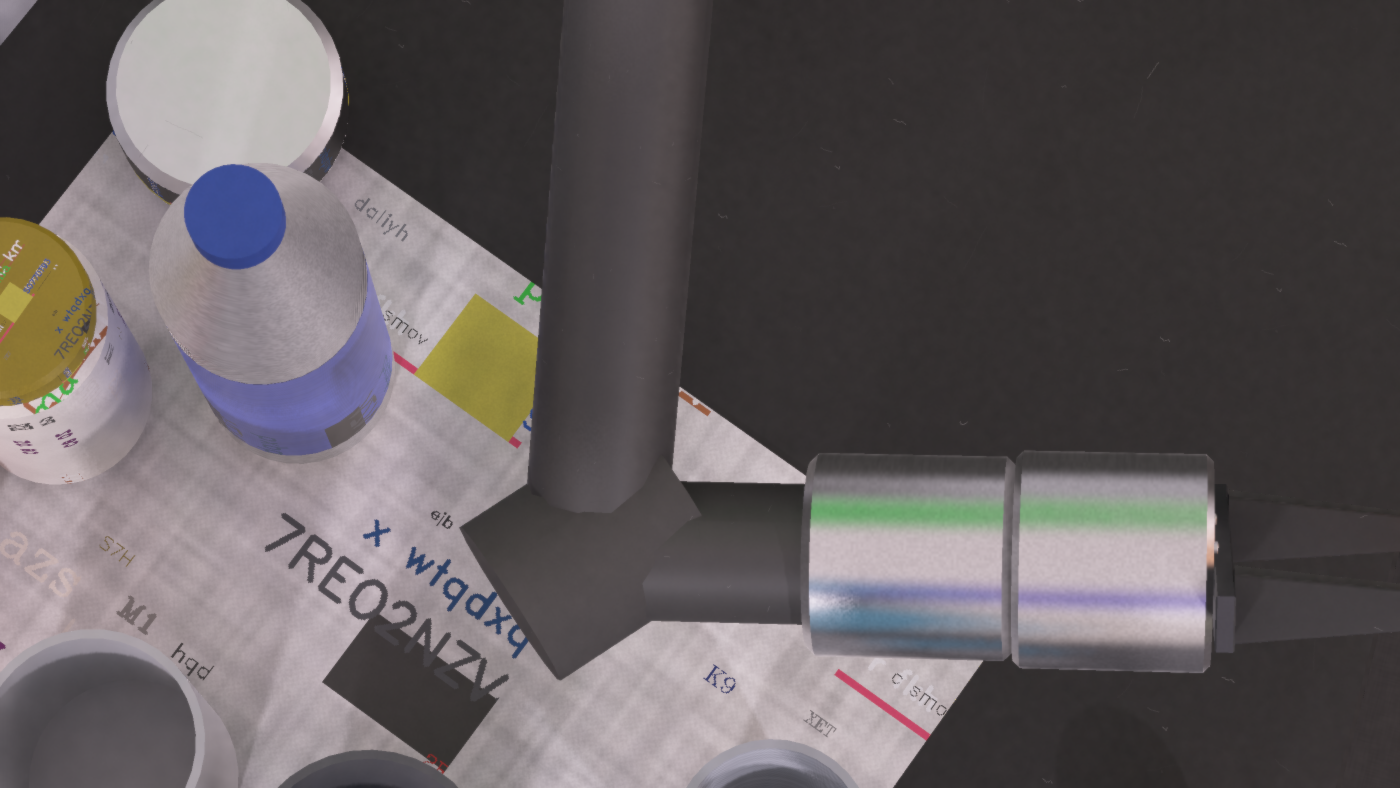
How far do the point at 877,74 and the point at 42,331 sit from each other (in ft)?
1.113

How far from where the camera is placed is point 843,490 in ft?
3.879

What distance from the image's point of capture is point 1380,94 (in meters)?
1.385

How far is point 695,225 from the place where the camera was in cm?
137.2

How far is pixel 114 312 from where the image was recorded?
4.143 ft

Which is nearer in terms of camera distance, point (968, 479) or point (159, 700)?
point (968, 479)

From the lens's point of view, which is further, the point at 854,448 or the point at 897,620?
the point at 854,448

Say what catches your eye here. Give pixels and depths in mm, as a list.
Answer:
- bottle [274, 310]: 1183 mm

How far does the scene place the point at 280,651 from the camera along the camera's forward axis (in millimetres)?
1335

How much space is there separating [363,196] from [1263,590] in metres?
0.396

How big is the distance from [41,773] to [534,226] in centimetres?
26.4

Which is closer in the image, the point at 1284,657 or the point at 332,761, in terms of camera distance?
the point at 332,761

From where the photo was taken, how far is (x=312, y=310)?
3.912ft

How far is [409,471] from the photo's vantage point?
1349 millimetres

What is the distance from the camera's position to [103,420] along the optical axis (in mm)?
1288

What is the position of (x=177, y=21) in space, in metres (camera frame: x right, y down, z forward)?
(-0.188, -0.134, 1.349)

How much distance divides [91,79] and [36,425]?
0.603 ft

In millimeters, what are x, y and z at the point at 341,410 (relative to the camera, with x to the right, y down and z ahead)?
(-124, 6, 1294)
